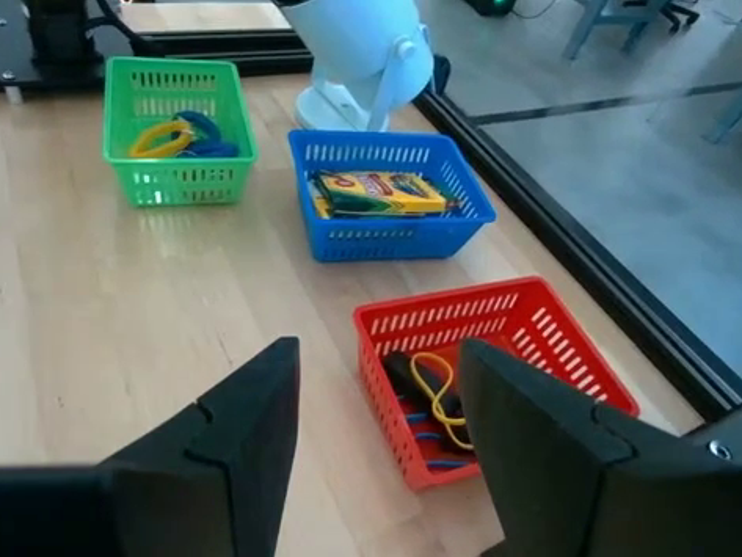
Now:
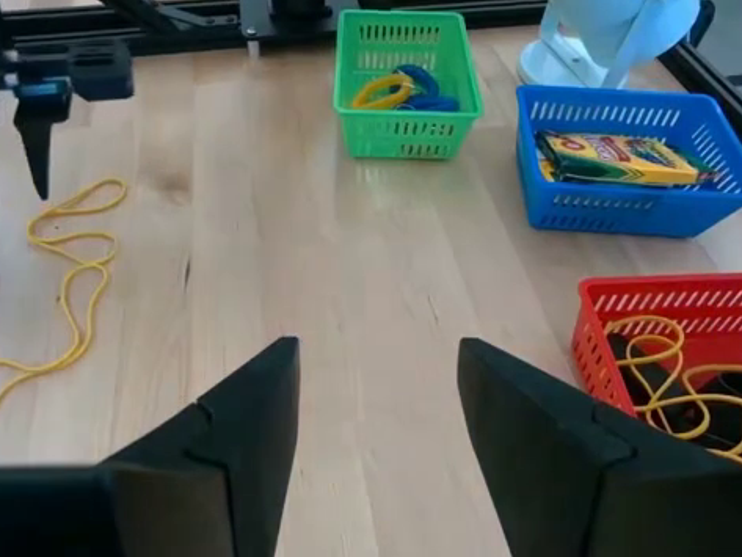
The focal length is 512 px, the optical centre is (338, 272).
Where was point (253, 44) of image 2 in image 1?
[12, 90]
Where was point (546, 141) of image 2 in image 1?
[321, 181]
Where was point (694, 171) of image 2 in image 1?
[443, 200]
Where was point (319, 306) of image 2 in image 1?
[103, 369]
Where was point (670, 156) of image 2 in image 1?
[425, 188]
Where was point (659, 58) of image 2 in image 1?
[413, 103]
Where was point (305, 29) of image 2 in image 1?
[74, 74]
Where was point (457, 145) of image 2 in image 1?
[239, 188]
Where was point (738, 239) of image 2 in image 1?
[484, 254]
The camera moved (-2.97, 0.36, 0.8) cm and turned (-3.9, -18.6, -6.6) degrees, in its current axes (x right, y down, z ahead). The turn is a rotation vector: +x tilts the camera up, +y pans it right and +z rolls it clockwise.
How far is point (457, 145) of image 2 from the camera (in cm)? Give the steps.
In image 1: (239, 188)
Lens distortion: small
Without the rotation = (239, 188) rotated by (3.9, 18.6, 6.6) degrees = (419, 151)
Parallax in x = 419 - 457 = -38 px
Pixels from centre = 419 - 338 = 81 px
Depth = (focal length · move right - pixels from centre · move ahead) / parallax = (512 · (-2.97) - 81 · 0.8) / (-38) = (-1520.64 - 64.8) / (-38) = -1585.44 / (-38) = 41.7 cm
